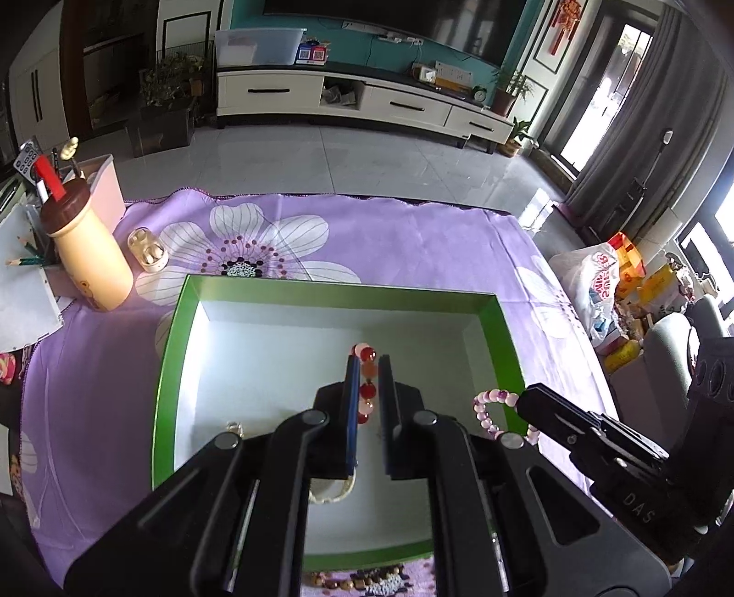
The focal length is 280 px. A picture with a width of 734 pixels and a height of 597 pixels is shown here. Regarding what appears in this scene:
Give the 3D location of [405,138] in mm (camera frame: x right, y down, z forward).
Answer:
(254, -1006, 1662)

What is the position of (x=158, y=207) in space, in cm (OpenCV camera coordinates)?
(-29.2, -11.7, 30.2)

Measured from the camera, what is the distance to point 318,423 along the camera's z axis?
7.7 cm

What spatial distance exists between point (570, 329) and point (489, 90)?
7.043ft

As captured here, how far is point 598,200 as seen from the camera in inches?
59.20

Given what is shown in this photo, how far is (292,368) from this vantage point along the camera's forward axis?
0.241m

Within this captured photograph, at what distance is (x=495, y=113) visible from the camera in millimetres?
1717

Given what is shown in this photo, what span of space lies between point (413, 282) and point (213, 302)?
0.224 m

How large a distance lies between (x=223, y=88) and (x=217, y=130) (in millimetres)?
285

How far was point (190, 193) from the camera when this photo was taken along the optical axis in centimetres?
32.2

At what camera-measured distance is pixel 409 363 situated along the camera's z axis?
267 millimetres

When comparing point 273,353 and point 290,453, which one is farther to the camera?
point 273,353

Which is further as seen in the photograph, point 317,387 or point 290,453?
point 317,387

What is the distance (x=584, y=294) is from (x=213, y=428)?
1129 millimetres

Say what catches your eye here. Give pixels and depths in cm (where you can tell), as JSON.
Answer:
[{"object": "purple flowered cloth", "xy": [413, 239], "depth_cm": 38.3}, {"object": "green box", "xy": [330, 290], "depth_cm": 22.2}, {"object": "cream watch", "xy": [332, 494]}, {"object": "brown cap", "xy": [67, 206]}, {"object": "small earbud case", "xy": [148, 254], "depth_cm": 25.0}, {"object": "small pale trinket", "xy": [234, 427]}]

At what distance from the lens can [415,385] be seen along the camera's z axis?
25.6 cm

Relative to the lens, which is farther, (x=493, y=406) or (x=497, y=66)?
(x=497, y=66)

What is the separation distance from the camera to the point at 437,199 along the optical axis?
4.303 ft
